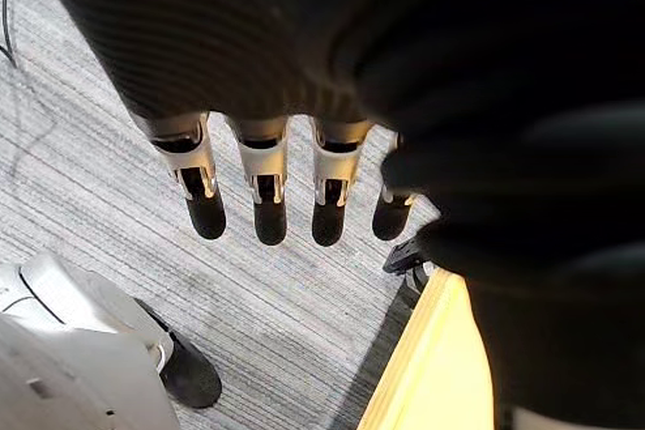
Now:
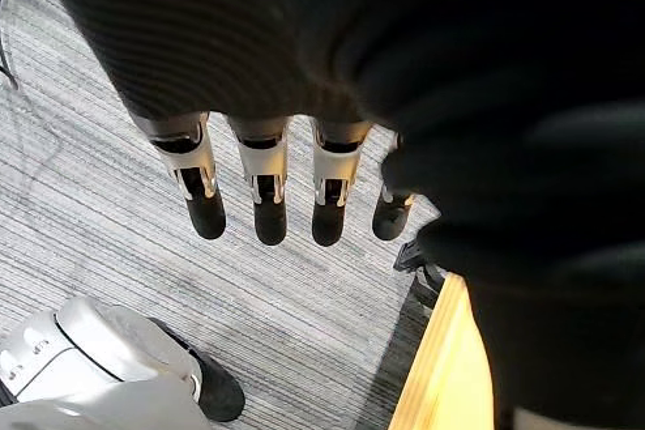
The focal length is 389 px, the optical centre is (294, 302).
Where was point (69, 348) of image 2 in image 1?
[28, 297]
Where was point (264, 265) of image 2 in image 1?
[252, 257]
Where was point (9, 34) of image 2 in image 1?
[16, 11]
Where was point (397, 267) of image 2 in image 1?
[386, 268]
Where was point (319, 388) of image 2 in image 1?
[298, 383]
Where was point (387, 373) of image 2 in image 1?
[368, 372]
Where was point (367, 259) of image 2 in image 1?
[357, 259]
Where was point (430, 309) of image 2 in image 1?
[412, 311]
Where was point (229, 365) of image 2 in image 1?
[209, 352]
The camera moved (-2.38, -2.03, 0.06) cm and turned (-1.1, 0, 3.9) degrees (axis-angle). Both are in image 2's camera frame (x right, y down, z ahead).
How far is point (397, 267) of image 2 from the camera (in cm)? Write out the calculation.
Same point in image 1: (386, 268)
Lens distortion: small
With the camera's turn undone = (386, 268) rotated by (1.1, 0, -3.9) degrees = (383, 254)
Disparity in x = 383 − 397 = -14 px
Pixels from centre = 383 − 294 = 89 px
Depth = (focal length × move right − pixels from centre × move ahead) ÷ disparity = (389 × (-2.38) − 89 × 0.06) ÷ (-14) = (-925.82 − 5.34) ÷ (-14) = -931.16 ÷ (-14) = 66.5 cm
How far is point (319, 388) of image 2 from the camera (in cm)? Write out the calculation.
Same point in image 1: (298, 383)
Lens distortion: small
With the camera's turn undone = (298, 383) rotated by (1.1, 0, -3.9) degrees = (303, 375)
Disparity in x = 303 − 319 = -16 px
Pixels from centre = 303 − 294 = 9 px
Depth = (focal length × move right − pixels from centre × move ahead) ÷ disparity = (389 × (-2.38) − 9 × 0.06) ÷ (-16) = (-925.82 − 0.54) ÷ (-16) = -926.36 ÷ (-16) = 57.9 cm
